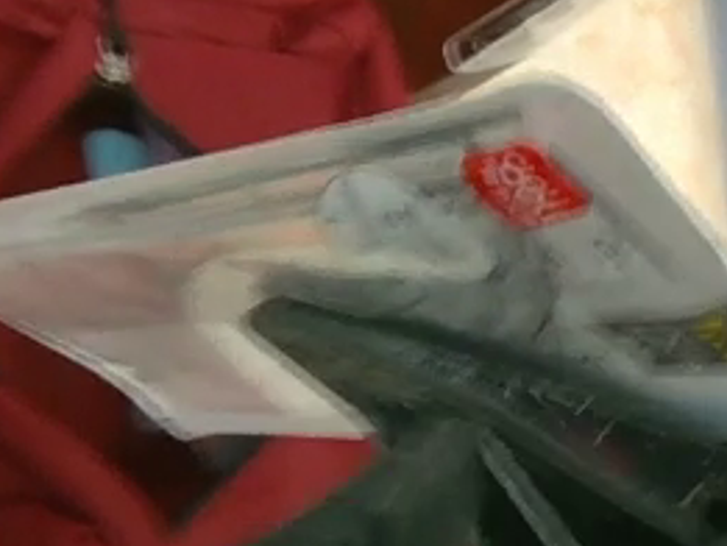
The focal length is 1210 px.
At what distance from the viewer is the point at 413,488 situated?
119 millimetres

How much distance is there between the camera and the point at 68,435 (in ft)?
1.379

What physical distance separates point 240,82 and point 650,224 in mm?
403

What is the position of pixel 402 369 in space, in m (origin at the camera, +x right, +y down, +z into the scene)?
(0.007, 0.015, 0.197)

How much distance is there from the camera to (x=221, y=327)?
240 millimetres

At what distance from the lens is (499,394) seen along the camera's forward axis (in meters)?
0.192

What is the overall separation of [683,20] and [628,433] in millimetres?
803

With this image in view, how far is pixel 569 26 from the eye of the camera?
2.718 feet

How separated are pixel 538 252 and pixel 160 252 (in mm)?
76

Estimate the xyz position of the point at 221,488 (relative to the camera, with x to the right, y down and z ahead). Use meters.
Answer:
(-0.044, 0.072, 0.426)

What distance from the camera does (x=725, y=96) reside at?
95.3 centimetres

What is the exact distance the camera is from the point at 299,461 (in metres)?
0.470

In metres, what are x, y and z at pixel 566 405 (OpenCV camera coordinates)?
(0.032, 0.021, 0.190)

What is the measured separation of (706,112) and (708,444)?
0.785 meters

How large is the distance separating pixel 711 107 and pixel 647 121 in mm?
97

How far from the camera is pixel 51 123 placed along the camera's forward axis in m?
0.454

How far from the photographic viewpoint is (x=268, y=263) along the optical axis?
208 mm
